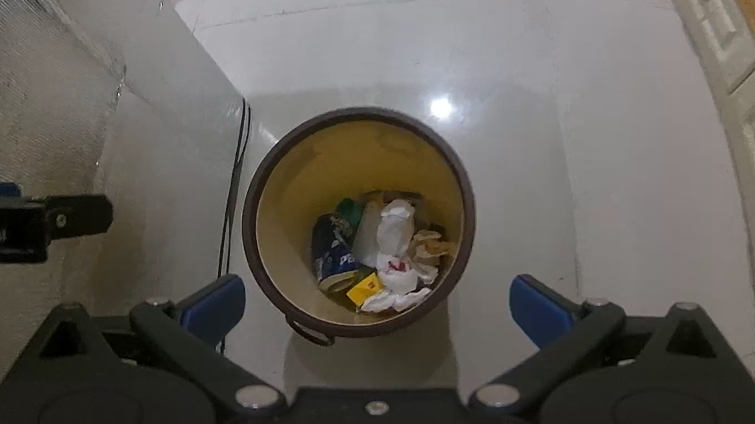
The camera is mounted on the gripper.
**Question:** how far away is the brown-rimmed bin at 336,156 from the trash at 336,268
I need it in centimetres. Round it. Don't use digits.
**Answer:** Fifteen centimetres.

**Question:** How long is the trash at 336,268 in reality? I need it in centimetres. Round it. Don't use digits.
**Answer:** Eleven centimetres.

**Question:** How far away does the brown-rimmed bin sit from the point where this was shot? I need it in centimetres. Round it. Don't use digits.
**Answer:** Fifty-three centimetres.

**Question:** the brown-rimmed bin, width
I need it in centimetres. Round it. Don't use digits.
**Answer:** Twenty-five centimetres.

**Question:** How far away from the viewer does the trash at 336,268 sit? I need it in centimetres. Round it. Don't use digits.
**Answer:** Fifty-five centimetres.

